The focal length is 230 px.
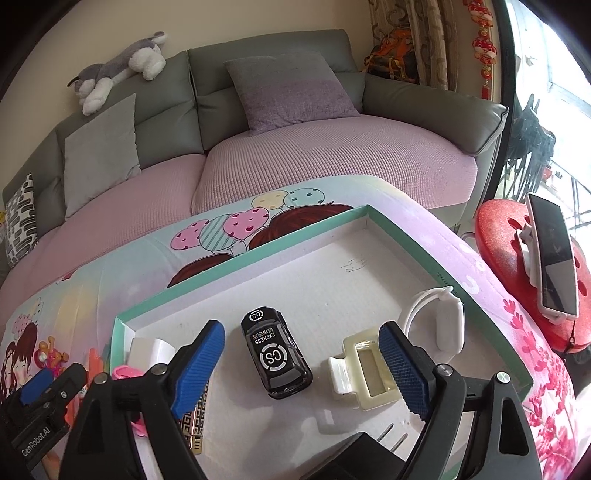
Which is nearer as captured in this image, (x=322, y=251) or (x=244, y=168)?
(x=322, y=251)

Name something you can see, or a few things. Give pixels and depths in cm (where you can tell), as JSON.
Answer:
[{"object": "white watch", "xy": [445, 321], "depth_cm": 13.3}, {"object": "red stool", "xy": [517, 259]}, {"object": "black adapter", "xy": [364, 452]}, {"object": "cream hair clip", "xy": [364, 369], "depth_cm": 12.4}, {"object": "black toy car", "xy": [275, 356], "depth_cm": 13.2}, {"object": "teal-rimmed white tray", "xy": [236, 260], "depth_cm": 19.8}]

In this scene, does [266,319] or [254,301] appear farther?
[254,301]

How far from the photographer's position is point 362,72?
31.53 inches

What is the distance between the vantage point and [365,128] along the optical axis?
0.558 m

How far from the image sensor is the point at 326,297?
0.620ft

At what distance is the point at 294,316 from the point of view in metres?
0.181

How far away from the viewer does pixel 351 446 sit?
9.0 centimetres

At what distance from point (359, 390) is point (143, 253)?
32.5cm

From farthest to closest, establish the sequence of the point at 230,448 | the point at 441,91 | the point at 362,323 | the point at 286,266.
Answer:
the point at 441,91, the point at 286,266, the point at 362,323, the point at 230,448

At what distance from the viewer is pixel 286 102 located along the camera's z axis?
616 millimetres

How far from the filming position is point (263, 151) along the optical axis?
48.2cm

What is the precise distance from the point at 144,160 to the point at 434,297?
0.948 m

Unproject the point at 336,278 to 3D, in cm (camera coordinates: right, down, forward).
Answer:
(3.3, 1.6, 20.1)

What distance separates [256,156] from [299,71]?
479 mm

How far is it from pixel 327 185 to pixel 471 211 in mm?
688

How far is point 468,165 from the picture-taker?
0.494 meters

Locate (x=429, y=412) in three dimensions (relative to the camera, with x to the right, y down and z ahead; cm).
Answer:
(4.2, 4.9, 5.3)
